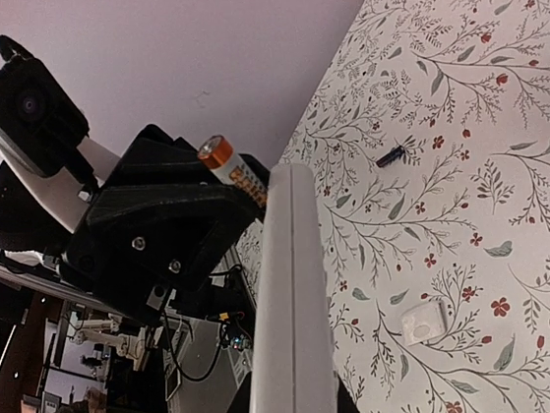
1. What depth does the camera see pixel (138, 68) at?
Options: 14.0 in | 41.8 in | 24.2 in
24.2 in
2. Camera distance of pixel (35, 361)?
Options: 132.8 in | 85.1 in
132.8 in
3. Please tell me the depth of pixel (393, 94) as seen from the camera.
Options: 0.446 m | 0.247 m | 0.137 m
0.446 m
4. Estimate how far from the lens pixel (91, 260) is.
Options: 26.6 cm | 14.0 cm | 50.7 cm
14.0 cm
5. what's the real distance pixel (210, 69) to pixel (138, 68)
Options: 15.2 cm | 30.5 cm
15.2 cm
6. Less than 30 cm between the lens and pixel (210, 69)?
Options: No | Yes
No
